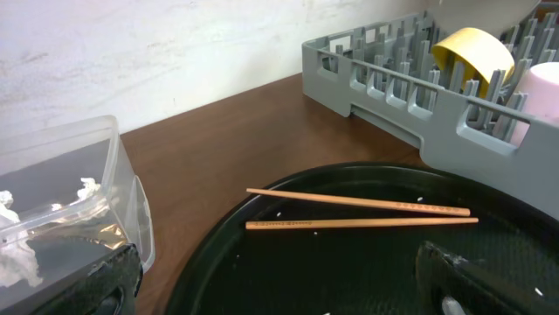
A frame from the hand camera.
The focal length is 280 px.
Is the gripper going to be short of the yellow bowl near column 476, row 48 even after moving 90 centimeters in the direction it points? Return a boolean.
false
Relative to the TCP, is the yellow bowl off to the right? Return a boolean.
true
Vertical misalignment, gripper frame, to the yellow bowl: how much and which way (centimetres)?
In the gripper frame, the vertical correction needed to align with the yellow bowl is 3.7 centimeters up.
